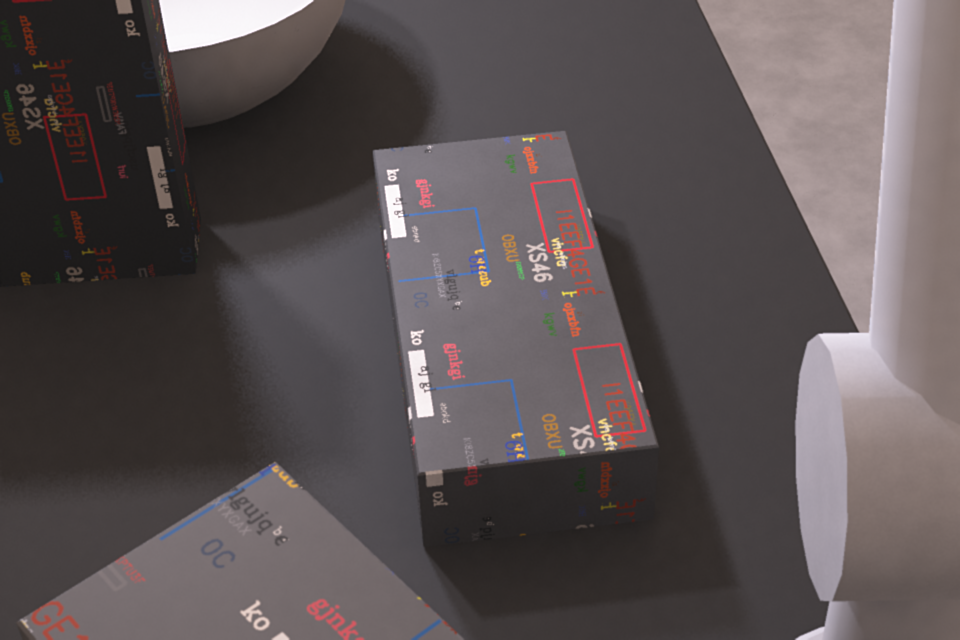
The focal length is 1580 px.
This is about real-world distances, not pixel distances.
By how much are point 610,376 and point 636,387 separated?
0.036 ft

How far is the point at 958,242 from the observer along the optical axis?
0.348 meters

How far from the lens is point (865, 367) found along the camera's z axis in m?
0.373

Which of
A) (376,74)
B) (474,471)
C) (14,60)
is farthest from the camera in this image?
(376,74)

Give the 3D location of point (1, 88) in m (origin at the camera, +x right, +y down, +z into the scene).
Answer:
(-0.187, -0.090, 0.619)

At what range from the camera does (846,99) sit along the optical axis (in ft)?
7.358

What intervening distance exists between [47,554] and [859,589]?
321 mm

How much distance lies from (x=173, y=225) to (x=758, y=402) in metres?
0.254

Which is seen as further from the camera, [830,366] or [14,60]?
[14,60]

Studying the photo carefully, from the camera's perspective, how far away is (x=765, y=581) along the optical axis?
0.560 meters

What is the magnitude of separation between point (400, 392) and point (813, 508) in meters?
0.259

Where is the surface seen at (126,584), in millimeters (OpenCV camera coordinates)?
(-69, 52, 310)

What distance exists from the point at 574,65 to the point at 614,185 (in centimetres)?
10.0

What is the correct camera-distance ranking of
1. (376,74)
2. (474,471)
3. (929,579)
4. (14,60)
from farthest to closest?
(376,74), (14,60), (474,471), (929,579)

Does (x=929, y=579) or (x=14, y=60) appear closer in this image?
(x=929, y=579)

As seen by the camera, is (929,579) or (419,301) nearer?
(929,579)

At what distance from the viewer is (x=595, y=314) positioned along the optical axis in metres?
0.605

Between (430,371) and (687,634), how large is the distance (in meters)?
0.133

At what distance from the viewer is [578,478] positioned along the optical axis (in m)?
0.560

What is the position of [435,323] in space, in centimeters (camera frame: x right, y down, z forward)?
(-1.7, 0.1, 60.3)

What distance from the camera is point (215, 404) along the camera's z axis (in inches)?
24.87

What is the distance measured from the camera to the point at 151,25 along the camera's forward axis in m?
0.616

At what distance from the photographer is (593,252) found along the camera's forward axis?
63.1 cm
